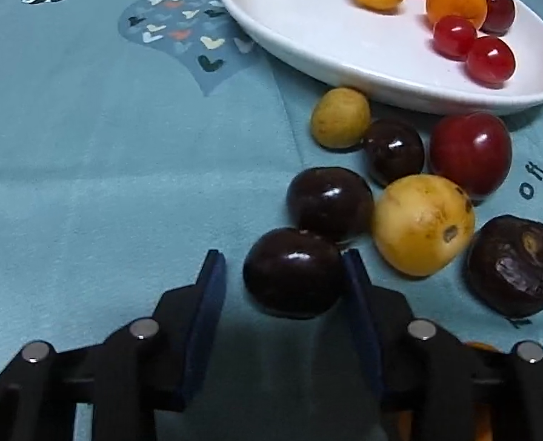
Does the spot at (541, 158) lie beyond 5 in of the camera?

Yes

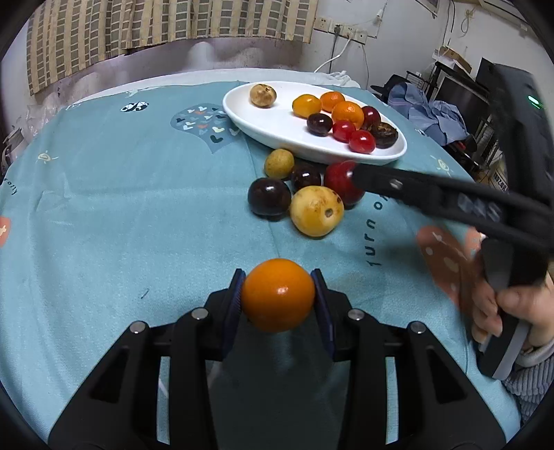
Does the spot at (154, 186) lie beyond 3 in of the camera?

Yes

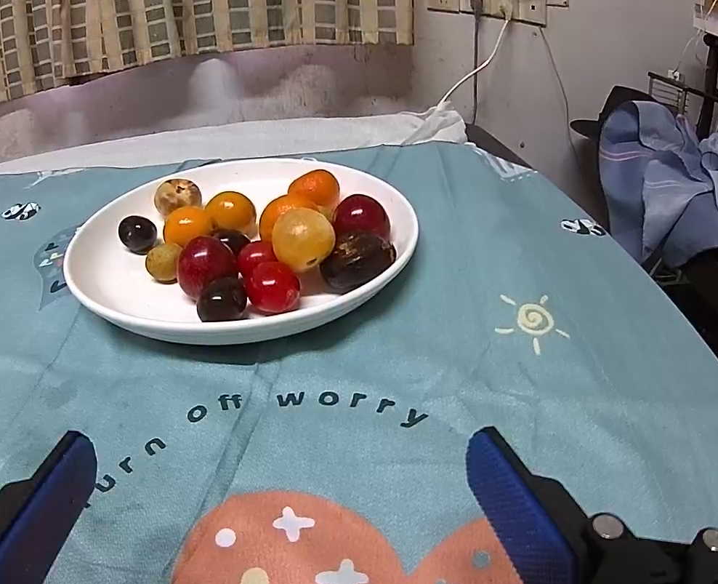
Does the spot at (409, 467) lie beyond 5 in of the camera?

Yes

